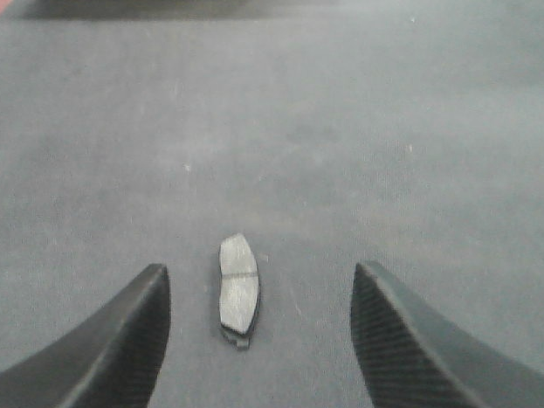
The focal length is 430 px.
Is the surface at (x=432, y=34) nearer to the point the photo was taken from than the surface at (x=444, y=176)?
no
Is the surface at (x=252, y=198) nearer to the point the photo was taken from than the surface at (x=117, y=312)?
no
Is the surface at (x=353, y=217) nearer to the point the photo was taken from than the surface at (x=373, y=26)?
yes
From this vantage point, how far off is the surface at (x=24, y=223)? Reply in plain English.
43.7 centimetres, roughly.
